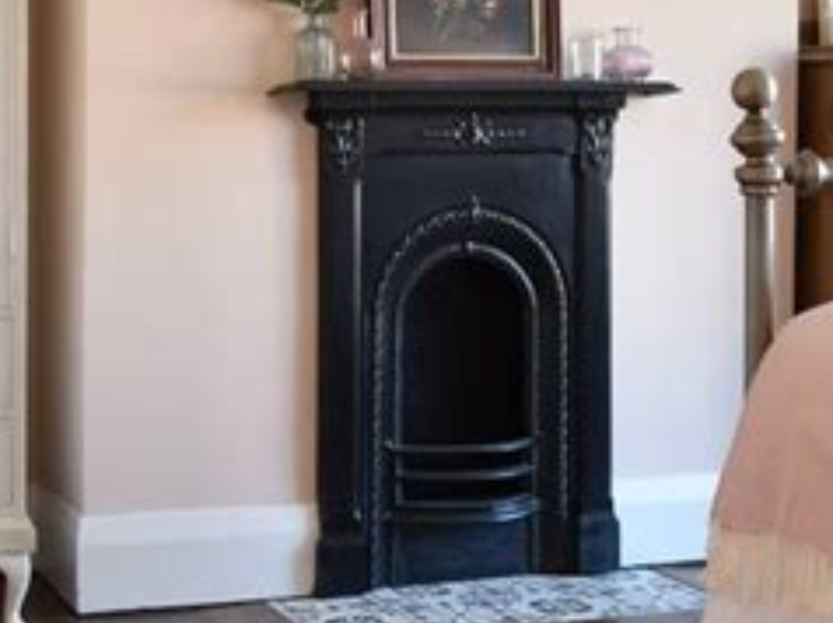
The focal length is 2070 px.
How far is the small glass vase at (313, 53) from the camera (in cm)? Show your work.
Edges: (316, 16), (316, 81)
Real span ~ 14.3 cm
Apparent span = 81 - 16 = 65 px
Distance = focal length * real span / apparent span = 2070 * 14.3 / 65 = 455.4 cm
